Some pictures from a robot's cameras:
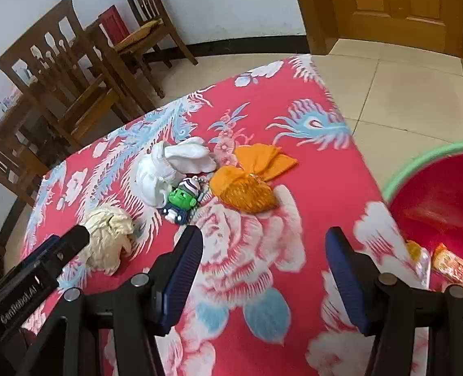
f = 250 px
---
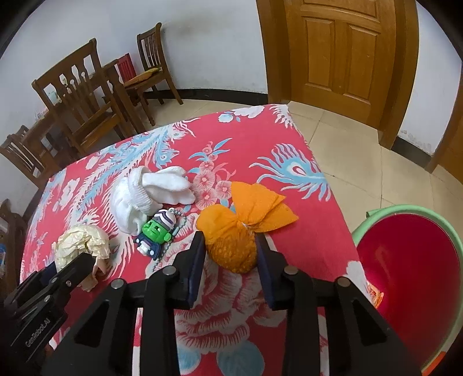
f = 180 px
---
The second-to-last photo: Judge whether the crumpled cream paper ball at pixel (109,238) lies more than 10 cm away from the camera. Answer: Yes.
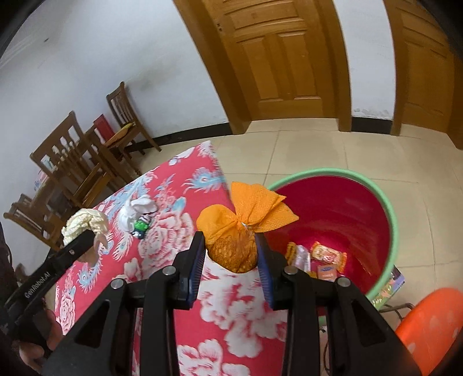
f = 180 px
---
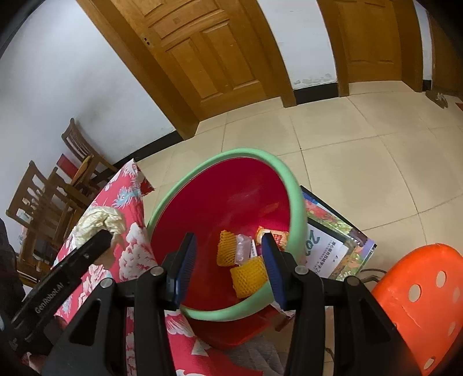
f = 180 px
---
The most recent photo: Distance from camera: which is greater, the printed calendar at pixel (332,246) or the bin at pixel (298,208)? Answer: The farther one is the printed calendar.
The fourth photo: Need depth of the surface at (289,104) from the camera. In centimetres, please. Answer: The surface at (289,104) sits about 114.0 cm away.
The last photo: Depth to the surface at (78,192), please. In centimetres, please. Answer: The surface at (78,192) sits about 111.0 cm away.
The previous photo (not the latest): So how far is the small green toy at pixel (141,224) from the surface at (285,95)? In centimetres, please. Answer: Approximately 142.3 cm.
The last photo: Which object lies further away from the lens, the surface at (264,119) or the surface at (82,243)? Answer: The surface at (264,119) is more distant.
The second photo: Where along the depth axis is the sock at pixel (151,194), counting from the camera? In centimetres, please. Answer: 14.0 cm.
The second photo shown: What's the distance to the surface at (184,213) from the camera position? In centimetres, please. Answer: Estimated at 16.0 cm.
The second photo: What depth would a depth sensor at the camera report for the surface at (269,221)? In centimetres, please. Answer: Its depth is about 12.4 cm.
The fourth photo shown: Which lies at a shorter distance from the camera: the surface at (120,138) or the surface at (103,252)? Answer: The closer one is the surface at (103,252).
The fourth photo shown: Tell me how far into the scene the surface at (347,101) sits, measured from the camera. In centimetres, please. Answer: Roughly 93.8 cm from the viewpoint.
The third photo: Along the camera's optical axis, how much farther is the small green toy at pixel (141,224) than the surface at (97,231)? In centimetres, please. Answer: The gap is 13.1 cm.
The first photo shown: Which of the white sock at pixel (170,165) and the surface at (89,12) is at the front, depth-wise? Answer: Pretty sure it's the white sock at pixel (170,165).
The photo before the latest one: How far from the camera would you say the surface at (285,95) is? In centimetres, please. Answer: About 125.3 cm.
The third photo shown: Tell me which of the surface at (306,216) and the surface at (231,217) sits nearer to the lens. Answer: The surface at (231,217), I think.
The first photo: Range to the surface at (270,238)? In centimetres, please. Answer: I'd estimate 18.4 cm.
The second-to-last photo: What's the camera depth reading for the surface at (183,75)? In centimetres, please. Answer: I'd say 118.1 cm.
